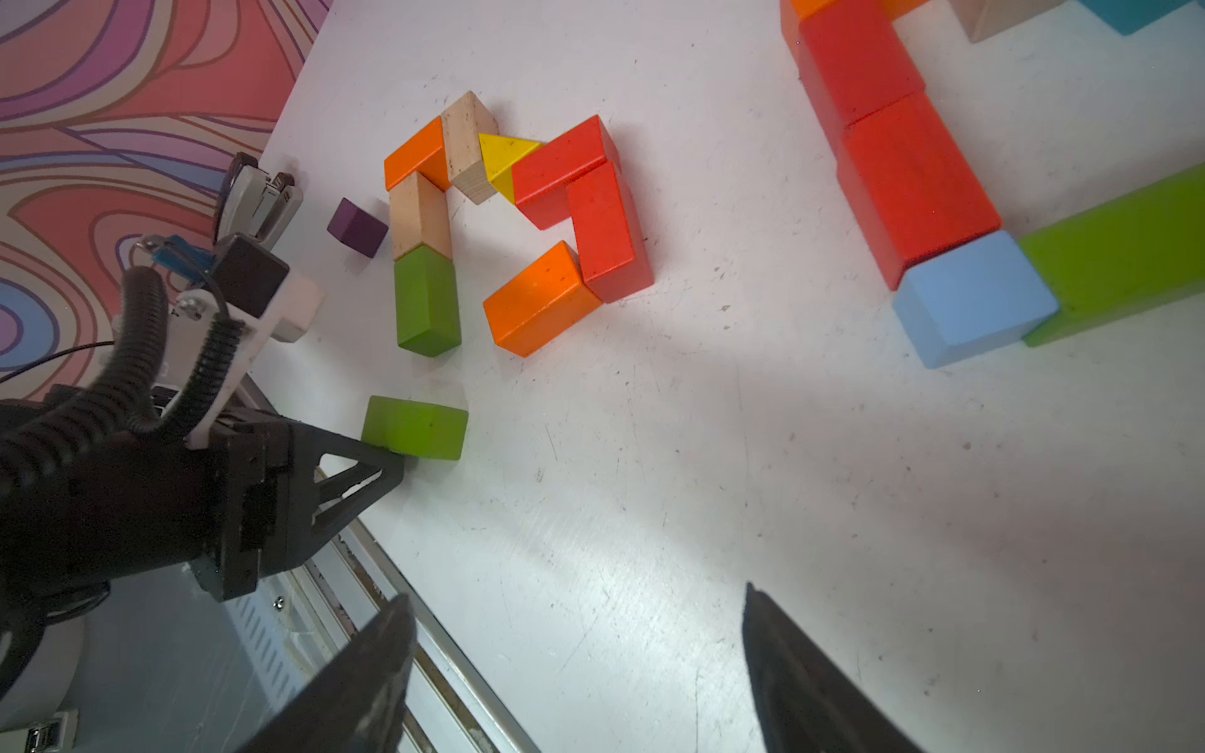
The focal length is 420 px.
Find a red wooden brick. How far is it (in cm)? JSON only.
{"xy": [554, 165], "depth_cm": 24.5}
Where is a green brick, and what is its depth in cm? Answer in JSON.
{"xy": [424, 273], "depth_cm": 28.1}
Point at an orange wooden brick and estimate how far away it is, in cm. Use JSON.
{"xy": [546, 299], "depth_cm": 22.9}
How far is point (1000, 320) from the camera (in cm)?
13.7
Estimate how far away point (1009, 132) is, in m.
0.174
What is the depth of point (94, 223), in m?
0.458
